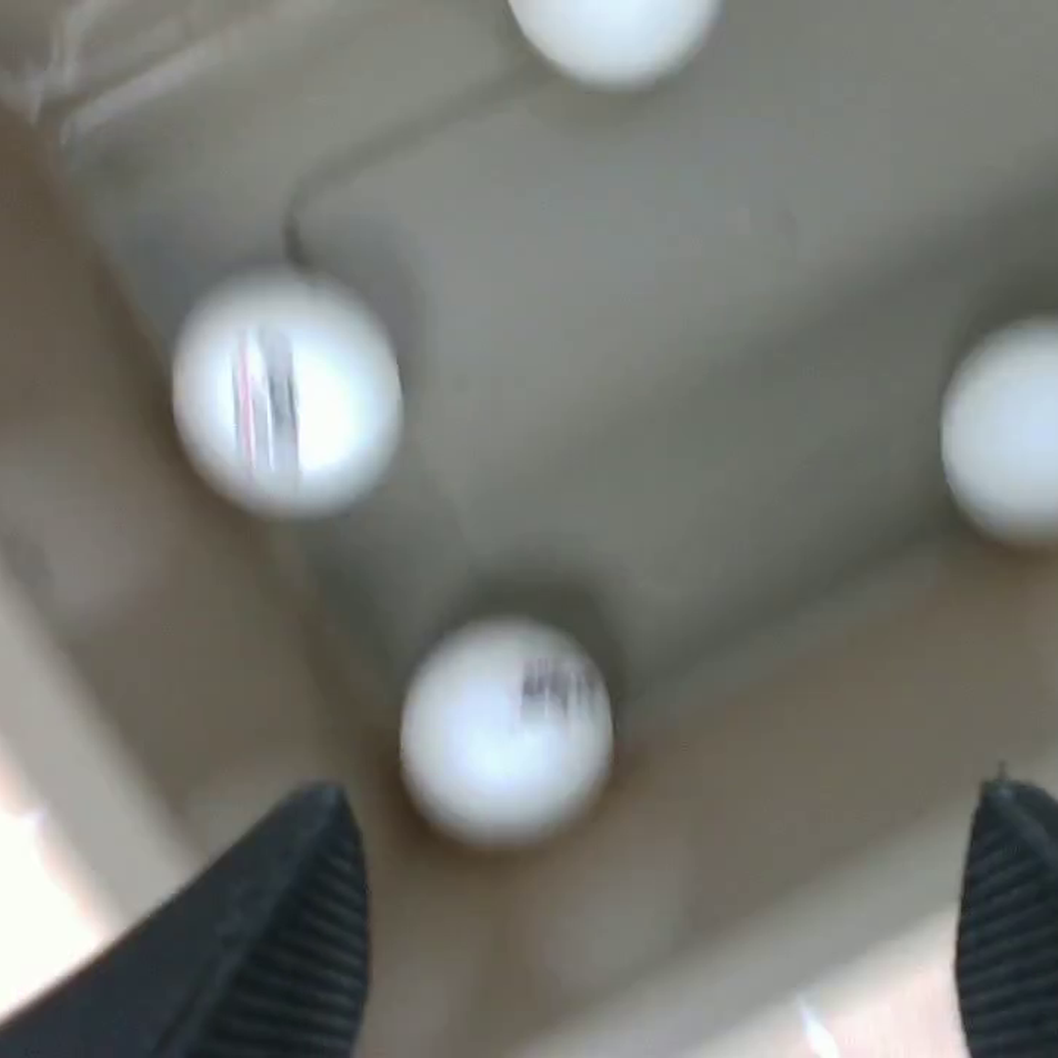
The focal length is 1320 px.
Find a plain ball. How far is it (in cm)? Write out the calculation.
Pixel: (1052, 416)
Edges: (1052, 318), (1052, 542)
Apparent size = 542 - 318 = 224 px
Physical size ≈ 4.4 cm
Depth = focal length × physical size / apparent size = 1320 × 4.4 / 224 = 25.9 cm
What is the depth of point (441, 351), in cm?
26.7
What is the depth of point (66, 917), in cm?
26.5
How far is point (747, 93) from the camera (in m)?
0.27
